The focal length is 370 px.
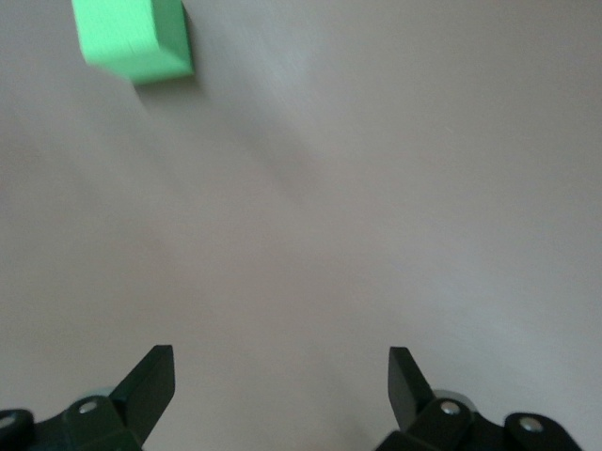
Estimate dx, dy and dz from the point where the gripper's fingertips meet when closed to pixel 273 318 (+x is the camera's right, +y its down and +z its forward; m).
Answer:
(-0.019, 0.023, 0.184)

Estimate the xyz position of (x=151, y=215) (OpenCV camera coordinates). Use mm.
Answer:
(-145, -13, 346)

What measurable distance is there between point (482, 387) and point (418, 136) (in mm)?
239

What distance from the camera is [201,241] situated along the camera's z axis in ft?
1.130

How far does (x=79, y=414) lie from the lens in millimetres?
101

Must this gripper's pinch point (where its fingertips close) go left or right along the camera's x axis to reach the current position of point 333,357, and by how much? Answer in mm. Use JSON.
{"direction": "right", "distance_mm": 38}

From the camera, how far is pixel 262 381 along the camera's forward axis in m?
0.358

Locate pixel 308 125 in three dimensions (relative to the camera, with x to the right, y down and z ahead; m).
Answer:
(0.004, -0.091, 0.320)

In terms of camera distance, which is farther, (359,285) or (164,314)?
(164,314)

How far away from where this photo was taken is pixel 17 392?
39.0 centimetres

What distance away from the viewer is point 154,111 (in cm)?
33.2

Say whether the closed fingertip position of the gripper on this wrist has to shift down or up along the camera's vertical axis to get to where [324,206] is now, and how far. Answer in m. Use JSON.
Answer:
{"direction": "up", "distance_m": 0.083}

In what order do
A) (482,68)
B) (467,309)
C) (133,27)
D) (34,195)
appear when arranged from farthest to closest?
(34,195)
(467,309)
(482,68)
(133,27)

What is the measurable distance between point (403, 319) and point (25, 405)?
1.346 feet

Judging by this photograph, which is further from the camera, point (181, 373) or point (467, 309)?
point (181, 373)

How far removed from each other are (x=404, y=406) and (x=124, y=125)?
33.2cm

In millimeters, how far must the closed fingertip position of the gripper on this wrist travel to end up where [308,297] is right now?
178

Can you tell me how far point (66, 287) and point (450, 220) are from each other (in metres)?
0.378

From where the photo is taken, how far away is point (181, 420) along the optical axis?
374 mm

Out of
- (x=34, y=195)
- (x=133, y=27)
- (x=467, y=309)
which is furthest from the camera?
(x=34, y=195)

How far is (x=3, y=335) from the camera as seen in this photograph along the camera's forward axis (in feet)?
1.254

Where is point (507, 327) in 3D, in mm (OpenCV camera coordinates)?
(184, 89, 327)

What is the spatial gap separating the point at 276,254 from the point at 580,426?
32.1 centimetres

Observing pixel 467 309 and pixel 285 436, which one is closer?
pixel 467 309

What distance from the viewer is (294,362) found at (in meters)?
0.352

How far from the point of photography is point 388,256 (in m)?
0.329

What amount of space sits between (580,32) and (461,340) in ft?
0.898
